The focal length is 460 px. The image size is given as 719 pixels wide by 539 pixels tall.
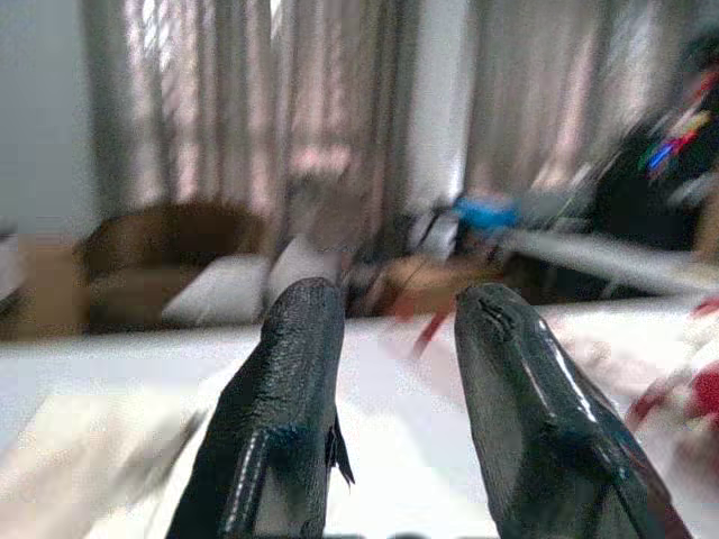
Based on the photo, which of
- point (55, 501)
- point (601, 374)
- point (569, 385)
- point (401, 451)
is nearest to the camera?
point (569, 385)

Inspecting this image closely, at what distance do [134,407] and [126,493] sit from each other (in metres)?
0.06

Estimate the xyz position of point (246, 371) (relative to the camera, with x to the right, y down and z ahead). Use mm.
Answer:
(-17, 15, 68)

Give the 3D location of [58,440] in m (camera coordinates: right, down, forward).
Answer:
(-0.189, 0.104, 0.285)

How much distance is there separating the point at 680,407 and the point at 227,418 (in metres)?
0.59

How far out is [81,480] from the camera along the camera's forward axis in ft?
0.88

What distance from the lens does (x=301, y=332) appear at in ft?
0.24

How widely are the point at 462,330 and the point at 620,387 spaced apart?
0.55 meters

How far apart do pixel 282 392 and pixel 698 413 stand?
0.56m

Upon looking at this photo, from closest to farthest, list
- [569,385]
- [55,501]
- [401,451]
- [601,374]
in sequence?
1. [569,385]
2. [55,501]
3. [401,451]
4. [601,374]

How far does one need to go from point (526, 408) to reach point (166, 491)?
26.1 cm

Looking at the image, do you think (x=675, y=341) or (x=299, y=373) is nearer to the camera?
(x=299, y=373)

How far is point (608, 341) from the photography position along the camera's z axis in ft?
2.21

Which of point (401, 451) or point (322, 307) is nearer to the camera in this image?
point (322, 307)

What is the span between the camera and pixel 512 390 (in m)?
0.07

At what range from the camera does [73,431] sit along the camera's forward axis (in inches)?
11.45

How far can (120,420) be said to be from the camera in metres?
0.30

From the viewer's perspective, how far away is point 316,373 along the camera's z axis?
6.9 centimetres

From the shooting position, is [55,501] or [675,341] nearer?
[55,501]

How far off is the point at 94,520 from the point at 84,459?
0.04 meters

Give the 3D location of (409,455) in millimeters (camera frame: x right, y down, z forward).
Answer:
(41, 162, 408)

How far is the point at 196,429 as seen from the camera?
0.31 meters

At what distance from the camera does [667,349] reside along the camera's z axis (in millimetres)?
622
